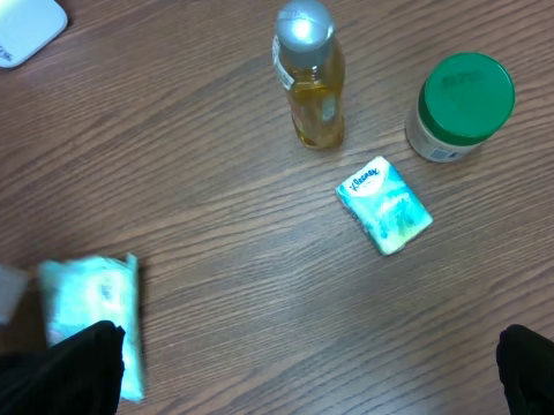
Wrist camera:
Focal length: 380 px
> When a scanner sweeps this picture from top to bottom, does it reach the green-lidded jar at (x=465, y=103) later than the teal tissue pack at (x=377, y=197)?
no
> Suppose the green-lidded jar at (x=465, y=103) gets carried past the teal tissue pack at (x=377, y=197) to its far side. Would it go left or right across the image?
left
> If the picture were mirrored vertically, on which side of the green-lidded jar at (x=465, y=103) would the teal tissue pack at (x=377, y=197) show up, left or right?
left
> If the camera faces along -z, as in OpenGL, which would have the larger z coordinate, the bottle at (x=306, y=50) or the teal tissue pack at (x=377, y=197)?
the bottle
